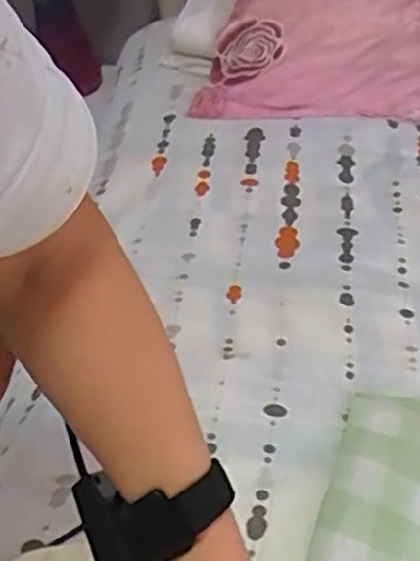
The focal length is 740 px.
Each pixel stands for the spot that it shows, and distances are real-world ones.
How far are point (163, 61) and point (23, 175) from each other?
829 mm

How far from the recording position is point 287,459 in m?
0.62

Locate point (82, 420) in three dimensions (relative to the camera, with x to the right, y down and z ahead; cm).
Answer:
(-6.5, 7.2, 38.9)

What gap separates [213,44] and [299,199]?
301 millimetres

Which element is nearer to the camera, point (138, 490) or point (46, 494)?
point (138, 490)

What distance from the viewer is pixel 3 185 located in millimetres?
287

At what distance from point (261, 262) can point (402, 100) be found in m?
0.34

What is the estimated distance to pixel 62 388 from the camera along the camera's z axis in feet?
1.27

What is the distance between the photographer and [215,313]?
0.76m

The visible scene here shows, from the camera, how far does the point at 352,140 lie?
0.92m

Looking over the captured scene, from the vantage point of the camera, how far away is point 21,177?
290mm

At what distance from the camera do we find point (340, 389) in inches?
26.68

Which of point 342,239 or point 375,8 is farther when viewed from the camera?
point 375,8

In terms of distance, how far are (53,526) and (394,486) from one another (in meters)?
0.28

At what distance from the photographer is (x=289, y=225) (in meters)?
0.83

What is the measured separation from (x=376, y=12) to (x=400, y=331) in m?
0.55

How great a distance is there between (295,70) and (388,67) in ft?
0.43

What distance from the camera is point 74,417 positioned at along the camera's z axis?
0.39 metres

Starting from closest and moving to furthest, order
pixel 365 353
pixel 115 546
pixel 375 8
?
pixel 115 546 < pixel 365 353 < pixel 375 8

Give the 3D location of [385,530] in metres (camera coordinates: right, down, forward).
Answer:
(0.132, 0.188, 0.551)

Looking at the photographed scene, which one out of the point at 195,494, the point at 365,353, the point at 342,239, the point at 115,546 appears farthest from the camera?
the point at 342,239

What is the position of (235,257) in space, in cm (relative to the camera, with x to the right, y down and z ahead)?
(2.8, -2.6, 81.1)

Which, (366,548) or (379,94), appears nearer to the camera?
(366,548)
